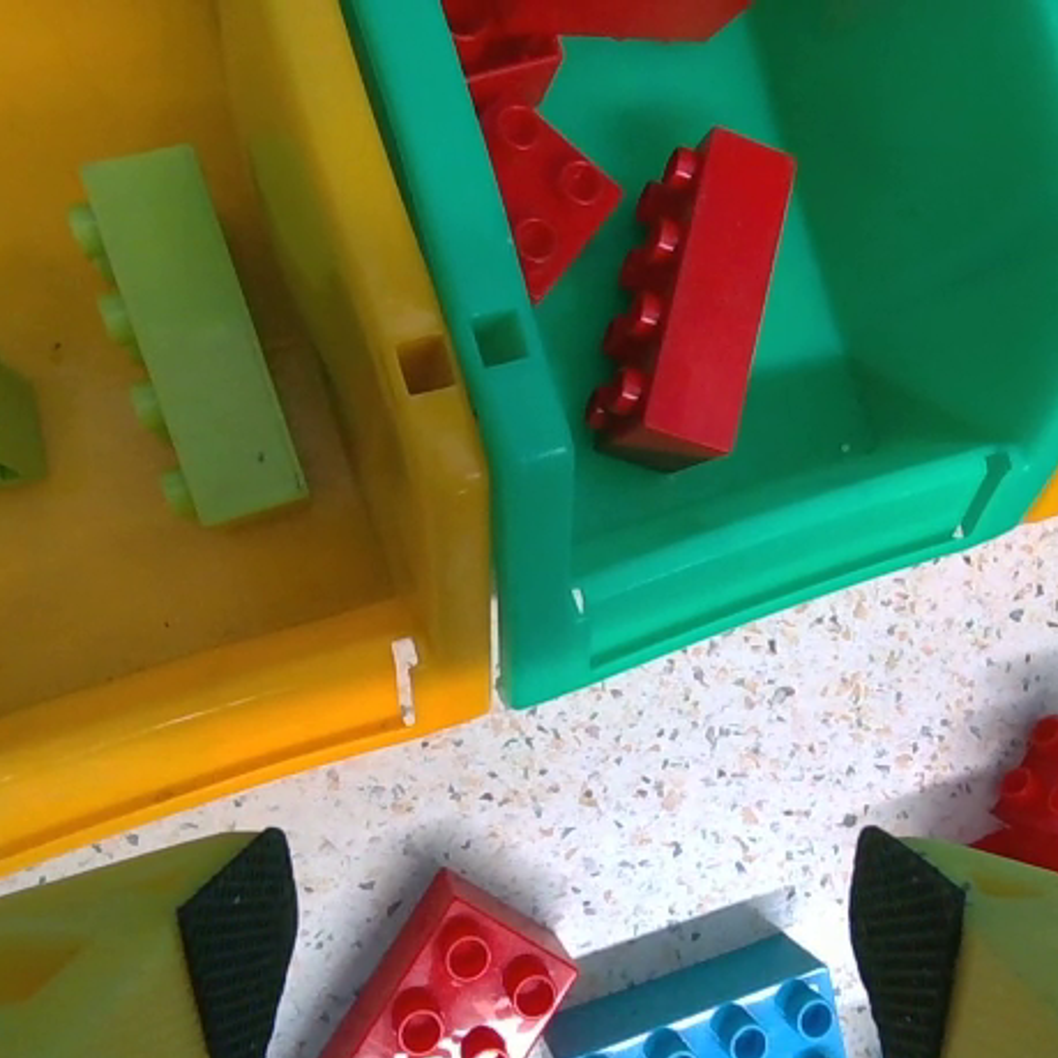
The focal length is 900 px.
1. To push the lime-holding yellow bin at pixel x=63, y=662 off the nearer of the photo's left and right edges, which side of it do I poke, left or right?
right
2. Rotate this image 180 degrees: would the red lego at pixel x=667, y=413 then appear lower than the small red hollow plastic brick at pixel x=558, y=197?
no
